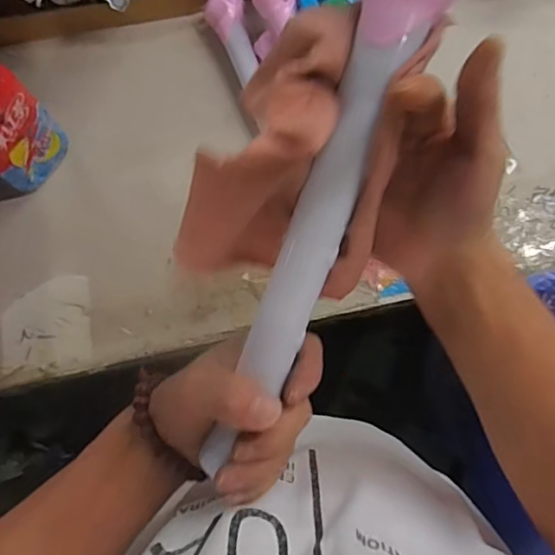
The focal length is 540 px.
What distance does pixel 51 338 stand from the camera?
635 millimetres

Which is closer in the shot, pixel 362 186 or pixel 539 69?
pixel 362 186

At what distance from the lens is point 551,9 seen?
692 millimetres

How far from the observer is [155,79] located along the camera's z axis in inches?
27.12

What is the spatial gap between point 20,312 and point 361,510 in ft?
1.54

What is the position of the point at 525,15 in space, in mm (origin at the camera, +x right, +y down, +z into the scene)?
(340, -361, 691)

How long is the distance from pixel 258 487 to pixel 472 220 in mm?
183

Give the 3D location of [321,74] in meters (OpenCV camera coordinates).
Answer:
(0.021, -0.096, 0.245)

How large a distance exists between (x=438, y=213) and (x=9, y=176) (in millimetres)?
524

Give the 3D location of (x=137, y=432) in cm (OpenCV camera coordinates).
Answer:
(-8.2, 9.0, 33.8)

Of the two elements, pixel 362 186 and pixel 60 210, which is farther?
pixel 60 210

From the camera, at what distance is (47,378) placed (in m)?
0.63

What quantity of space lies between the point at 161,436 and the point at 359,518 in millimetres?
121

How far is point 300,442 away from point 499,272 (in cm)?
18.8

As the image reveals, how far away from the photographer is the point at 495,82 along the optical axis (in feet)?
0.72

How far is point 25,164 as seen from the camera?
2.019ft

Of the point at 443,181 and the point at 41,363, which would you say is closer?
the point at 443,181

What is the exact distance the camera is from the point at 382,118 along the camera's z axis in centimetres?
24.7

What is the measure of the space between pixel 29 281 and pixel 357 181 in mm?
498

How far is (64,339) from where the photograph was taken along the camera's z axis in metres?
0.63

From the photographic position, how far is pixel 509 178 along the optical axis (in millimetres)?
643

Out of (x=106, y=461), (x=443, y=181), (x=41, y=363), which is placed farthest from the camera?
(x=41, y=363)

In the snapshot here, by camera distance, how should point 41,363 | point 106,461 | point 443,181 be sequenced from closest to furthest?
1. point 443,181
2. point 106,461
3. point 41,363
